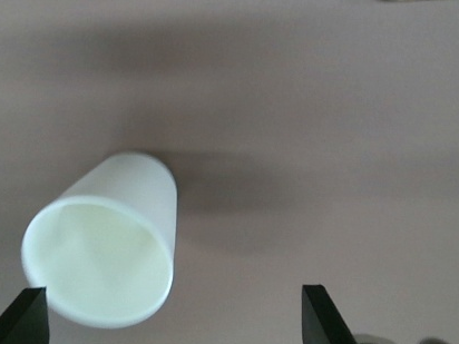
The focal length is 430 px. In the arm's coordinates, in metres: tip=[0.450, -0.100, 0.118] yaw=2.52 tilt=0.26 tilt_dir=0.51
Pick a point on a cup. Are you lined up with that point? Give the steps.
Cup: pixel (90, 264)
Going straight down, the gripper lands at: (205, 164)
Offset right in the image ≈ -0.059 m
Offset up in the image ≈ -0.038 m
Image right, in the arm's axes = (cos(yaw), sin(yaw)) = (cos(2.52), sin(2.52)) = (-0.813, 0.582)
Image up, in the arm's axes = (-sin(yaw), cos(yaw)) = (-0.582, -0.813)
Move = offset right × image right + offset up × image up = -0.059 × (-0.813, 0.582) + (-0.038) × (-0.582, -0.813) = (0.070, -0.003) m
New position = tip + move = (0.450, -0.100) + (0.070, -0.003) = (0.520, -0.103) m
Distance to move = √(0.070² + (-0.003)²) = 0.070 m
Lined up (within 0.02 m)? 0.070 ≥ 0.02, so no
